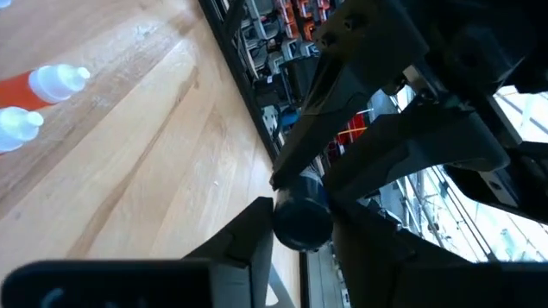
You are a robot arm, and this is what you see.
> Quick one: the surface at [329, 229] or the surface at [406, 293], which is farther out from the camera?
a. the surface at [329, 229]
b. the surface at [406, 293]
a
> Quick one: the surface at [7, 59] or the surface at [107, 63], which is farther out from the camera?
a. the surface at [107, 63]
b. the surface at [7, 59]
a
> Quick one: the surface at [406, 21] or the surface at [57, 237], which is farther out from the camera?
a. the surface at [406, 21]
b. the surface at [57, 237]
b
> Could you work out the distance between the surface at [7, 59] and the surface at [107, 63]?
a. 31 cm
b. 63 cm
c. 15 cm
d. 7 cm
d
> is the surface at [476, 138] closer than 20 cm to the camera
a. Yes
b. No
a
